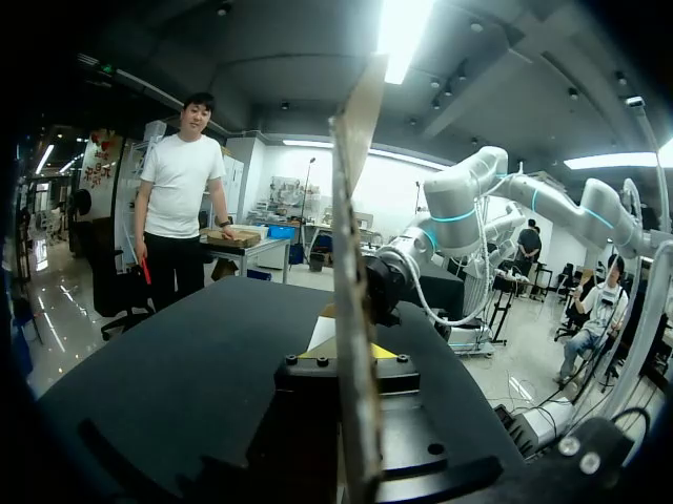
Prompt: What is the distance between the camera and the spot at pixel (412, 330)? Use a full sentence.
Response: In this image, the depth of the spot at pixel (412, 330) is roughly 54 centimeters.

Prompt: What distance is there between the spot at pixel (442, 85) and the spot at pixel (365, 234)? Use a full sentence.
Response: The straight-line distance between the spot at pixel (442, 85) and the spot at pixel (365, 234) is 309 centimeters.

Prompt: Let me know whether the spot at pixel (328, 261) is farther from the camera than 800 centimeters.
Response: no

